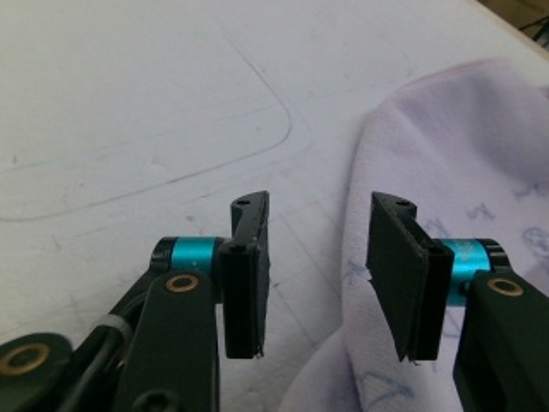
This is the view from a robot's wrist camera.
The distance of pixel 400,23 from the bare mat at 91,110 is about 26.8 cm.
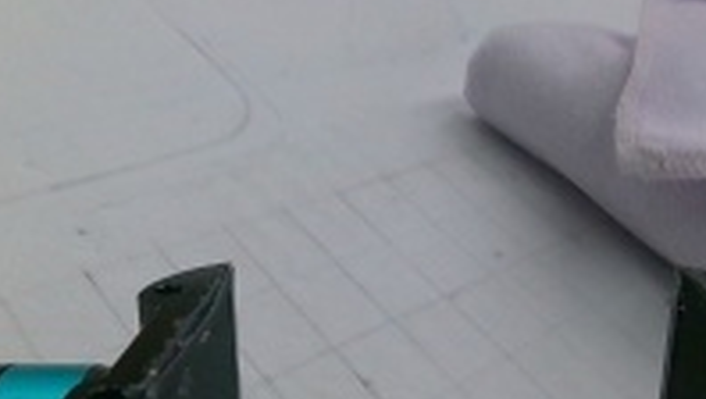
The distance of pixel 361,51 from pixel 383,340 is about 15.1 cm.
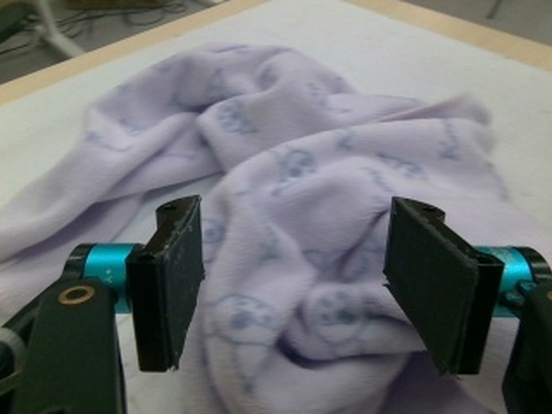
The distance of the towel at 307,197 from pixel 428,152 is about 7.4 cm.
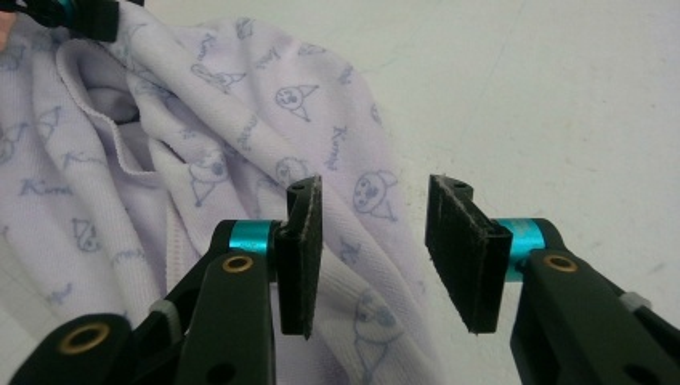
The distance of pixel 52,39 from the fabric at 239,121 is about 12.6 cm.
